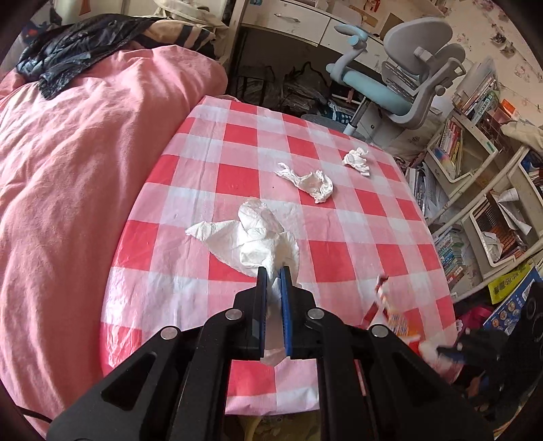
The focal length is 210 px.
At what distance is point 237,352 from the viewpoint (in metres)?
0.065

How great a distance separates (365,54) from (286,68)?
67.3 cm

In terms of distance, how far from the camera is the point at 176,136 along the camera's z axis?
27.7 centimetres

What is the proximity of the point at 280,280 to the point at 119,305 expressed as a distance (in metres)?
0.144

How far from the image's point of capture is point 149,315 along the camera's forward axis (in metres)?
0.141

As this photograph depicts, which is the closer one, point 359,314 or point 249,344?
point 249,344

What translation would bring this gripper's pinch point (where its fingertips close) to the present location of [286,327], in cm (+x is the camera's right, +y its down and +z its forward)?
(0.7, 0.9, -5.4)

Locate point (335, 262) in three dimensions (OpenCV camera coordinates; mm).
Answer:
(78, 50, 237)

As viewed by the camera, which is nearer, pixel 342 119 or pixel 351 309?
pixel 351 309

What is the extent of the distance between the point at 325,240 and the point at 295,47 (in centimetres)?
156.2

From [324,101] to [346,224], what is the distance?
1380 mm

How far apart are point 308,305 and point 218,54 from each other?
41.34 inches

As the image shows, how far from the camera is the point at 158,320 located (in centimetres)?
14.2

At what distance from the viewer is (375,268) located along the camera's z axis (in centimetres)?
24.9

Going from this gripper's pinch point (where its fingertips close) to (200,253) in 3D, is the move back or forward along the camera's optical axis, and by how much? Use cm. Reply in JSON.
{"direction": "forward", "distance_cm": 6.4}

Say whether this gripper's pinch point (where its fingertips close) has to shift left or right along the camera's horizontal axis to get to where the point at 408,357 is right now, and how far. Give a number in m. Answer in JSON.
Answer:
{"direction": "right", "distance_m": 0.048}

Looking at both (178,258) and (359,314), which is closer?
(178,258)

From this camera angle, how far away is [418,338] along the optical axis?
7.21 inches

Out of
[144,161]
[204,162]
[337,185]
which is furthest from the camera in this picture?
[337,185]

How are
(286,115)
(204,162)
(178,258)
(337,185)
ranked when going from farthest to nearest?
(286,115)
(337,185)
(204,162)
(178,258)

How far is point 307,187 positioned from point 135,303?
25.2 cm

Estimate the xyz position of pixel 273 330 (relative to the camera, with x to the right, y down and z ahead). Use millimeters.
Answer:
(2, 62, 107)

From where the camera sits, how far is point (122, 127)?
0.681 feet

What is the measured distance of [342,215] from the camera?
288 mm

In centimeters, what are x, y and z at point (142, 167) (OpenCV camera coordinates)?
(-16.0, -6.8, 22.2)

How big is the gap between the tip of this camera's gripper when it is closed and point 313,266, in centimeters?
10.8

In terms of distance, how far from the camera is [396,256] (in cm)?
27.4
